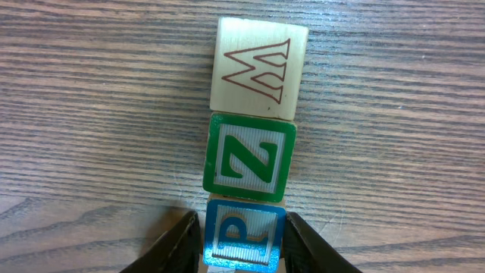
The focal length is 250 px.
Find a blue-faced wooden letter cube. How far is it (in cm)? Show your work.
Pixel: (245, 224)
Edges: (205, 229), (281, 240)
Apparent size = sqrt((281 - 205)^2 + (240 - 229)^2) = 77 px
Physical size: about 2.9 cm
Distance = focal length * physical size / apparent size = 250 * 2.9 / 77 = 9.4 cm
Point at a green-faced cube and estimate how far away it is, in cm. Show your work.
Pixel: (251, 141)
Edges: (206, 151), (290, 163)
Apparent size = sqrt((290 - 206)^2 + (163 - 151)^2) = 85 px
Physical size: about 3.0 cm
Distance = focal length * physical size / apparent size = 250 * 3.0 / 85 = 8.8 cm
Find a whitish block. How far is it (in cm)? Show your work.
Pixel: (260, 46)
Edges: (252, 114), (264, 21)
Apparent size = sqrt((264 - 252)^2 + (114 - 21)^2) = 94 px
Physical size: about 3.0 cm
Distance = focal length * physical size / apparent size = 250 * 3.0 / 94 = 8.0 cm
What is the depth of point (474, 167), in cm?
11.2
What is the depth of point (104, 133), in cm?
12.1
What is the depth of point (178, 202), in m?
0.13
